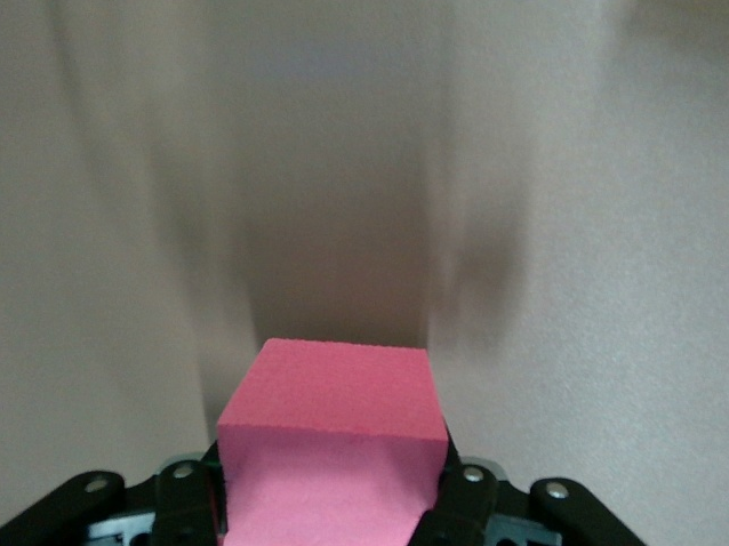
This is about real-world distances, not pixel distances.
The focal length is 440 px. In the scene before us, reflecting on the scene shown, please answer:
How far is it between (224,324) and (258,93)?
100 mm

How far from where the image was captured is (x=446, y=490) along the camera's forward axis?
0.11 m

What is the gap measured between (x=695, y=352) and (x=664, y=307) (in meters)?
0.02

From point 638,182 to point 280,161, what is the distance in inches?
4.99

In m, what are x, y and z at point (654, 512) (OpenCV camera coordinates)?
(0.111, 0.092, 0.167)

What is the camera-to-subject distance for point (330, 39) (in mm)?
158

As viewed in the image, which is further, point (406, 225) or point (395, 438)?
point (406, 225)

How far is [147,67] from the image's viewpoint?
18.0 cm

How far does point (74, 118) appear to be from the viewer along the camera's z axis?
7.69 inches

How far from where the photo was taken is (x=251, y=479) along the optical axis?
11.9cm

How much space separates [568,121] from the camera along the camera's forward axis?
0.472ft

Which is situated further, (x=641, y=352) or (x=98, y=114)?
(x=98, y=114)

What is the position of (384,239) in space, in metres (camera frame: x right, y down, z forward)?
(0.008, -0.013, 0.170)

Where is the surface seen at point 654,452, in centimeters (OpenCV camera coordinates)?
(10.8, 6.7, 16.1)

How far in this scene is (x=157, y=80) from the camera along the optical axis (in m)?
0.18

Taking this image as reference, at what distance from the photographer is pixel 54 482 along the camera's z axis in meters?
0.26

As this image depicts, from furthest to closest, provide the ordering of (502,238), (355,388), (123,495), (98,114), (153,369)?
(153,369), (98,114), (502,238), (355,388), (123,495)

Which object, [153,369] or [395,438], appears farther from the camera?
[153,369]

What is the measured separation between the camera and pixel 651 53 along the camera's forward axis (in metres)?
0.13

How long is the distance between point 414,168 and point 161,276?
126 mm

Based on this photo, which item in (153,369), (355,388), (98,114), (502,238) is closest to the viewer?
(355,388)
